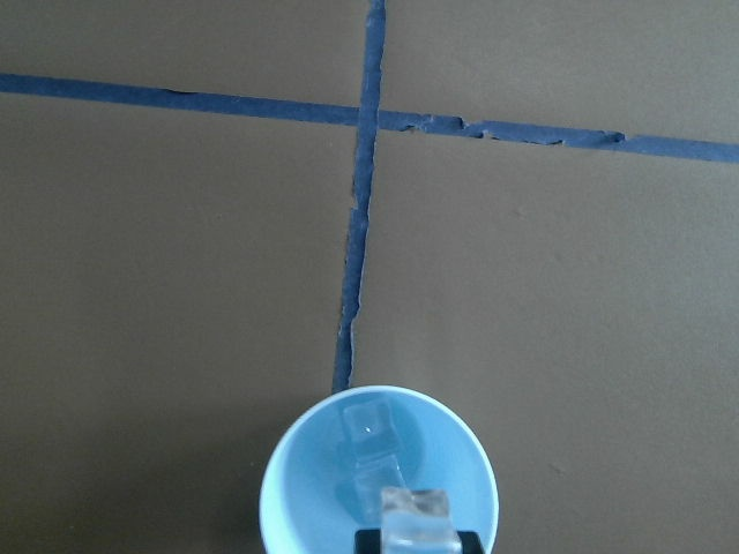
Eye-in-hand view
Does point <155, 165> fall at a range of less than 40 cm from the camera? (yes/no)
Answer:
yes
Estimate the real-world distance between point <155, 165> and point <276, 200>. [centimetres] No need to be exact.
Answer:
6 cm
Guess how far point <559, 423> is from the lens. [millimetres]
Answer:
258 mm
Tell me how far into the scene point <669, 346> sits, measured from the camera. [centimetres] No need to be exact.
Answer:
26 cm
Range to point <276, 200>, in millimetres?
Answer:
264 mm
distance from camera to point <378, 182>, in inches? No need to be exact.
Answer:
10 in
